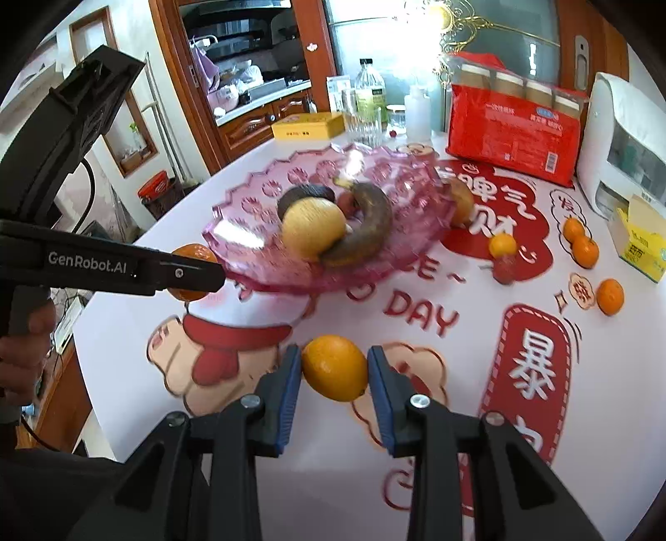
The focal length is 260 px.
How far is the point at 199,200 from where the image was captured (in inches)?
18.44

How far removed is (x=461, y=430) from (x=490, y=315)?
7.40 inches

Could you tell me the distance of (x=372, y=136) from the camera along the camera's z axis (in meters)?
0.477

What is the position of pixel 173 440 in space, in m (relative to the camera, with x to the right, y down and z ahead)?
(-0.048, 0.046, 0.055)

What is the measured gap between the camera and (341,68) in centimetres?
52.9

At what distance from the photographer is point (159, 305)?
0.296 meters

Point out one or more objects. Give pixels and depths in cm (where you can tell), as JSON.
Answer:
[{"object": "small yellow-orange citrus", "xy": [334, 366], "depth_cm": 11.1}, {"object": "red package", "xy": [513, 132], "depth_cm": 31.1}, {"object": "yellow box", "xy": [307, 125], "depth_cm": 54.0}, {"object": "yellow carton", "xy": [641, 246]}, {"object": "small red fruit", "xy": [504, 269], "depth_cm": 22.0}, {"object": "white appliance", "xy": [625, 145]}]

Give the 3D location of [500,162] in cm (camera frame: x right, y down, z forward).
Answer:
(32.0, -23.9, 36.9)

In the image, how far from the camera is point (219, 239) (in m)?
0.256

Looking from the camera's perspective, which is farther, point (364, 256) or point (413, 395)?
point (364, 256)

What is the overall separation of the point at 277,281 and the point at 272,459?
0.148 metres

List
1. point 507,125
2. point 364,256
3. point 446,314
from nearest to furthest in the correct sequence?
point 446,314 < point 364,256 < point 507,125

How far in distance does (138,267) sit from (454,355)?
0.231 meters

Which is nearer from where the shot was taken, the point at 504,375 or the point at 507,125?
the point at 504,375

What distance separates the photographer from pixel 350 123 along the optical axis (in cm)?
45.6

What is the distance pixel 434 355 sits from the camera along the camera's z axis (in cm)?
20.5

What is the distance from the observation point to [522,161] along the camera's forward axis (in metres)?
0.343

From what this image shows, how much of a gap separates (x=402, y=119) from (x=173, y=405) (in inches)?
26.38
